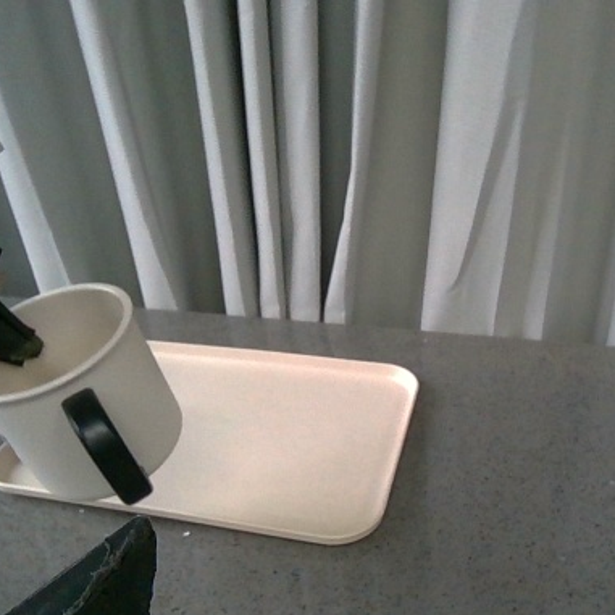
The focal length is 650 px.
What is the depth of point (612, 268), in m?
0.626
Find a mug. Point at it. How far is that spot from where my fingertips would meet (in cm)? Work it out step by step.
Where the fingertips would meet: pixel (420, 539), depth ≈ 10.0 cm
Mug: pixel (87, 412), depth ≈ 31.0 cm
Ahead = object depth − fingertip depth = 31.0 − 10.0 = 21.0 cm
Right of the fingertips ≈ -14.4 cm
Down from the fingertips ≈ -1.4 cm
Distance = √(ahead² + right² + down²) = √(21.0² + (-14.4)² + (-1.4)²) = 25.5 cm
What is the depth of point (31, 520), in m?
0.447
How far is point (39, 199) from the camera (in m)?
0.681
